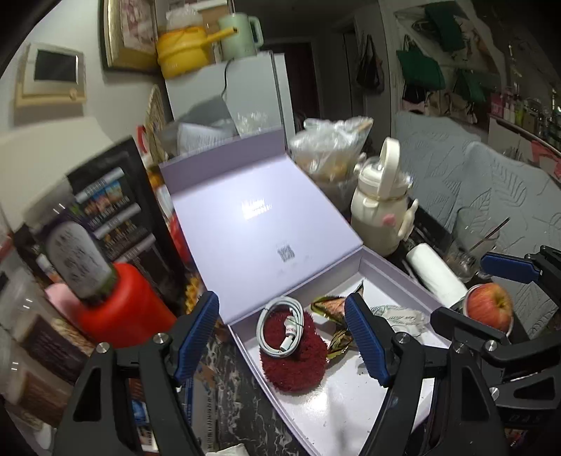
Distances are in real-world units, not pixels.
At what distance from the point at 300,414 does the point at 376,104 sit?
2.342 m

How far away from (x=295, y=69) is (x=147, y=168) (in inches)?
137.92

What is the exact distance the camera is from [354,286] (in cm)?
31.1

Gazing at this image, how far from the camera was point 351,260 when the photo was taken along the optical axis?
0.980 feet

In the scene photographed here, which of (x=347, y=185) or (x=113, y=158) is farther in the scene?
(x=347, y=185)

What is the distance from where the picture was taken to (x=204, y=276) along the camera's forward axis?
0.836ft

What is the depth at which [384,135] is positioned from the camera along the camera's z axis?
1771 millimetres

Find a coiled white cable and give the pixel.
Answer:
[281, 328]

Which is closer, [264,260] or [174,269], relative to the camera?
[264,260]

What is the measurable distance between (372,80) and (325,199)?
6.481ft

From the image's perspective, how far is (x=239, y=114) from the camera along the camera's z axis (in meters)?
0.771

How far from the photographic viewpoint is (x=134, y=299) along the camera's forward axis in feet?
0.554

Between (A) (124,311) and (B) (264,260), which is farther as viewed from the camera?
(B) (264,260)

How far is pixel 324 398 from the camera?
0.191 m

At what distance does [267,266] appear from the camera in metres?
0.270

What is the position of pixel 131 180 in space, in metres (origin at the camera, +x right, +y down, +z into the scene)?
(-0.190, -0.073, 0.223)

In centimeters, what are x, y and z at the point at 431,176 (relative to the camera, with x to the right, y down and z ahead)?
(54.3, -21.9, 60.7)

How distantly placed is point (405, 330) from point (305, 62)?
3864mm

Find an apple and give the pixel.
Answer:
[489,305]
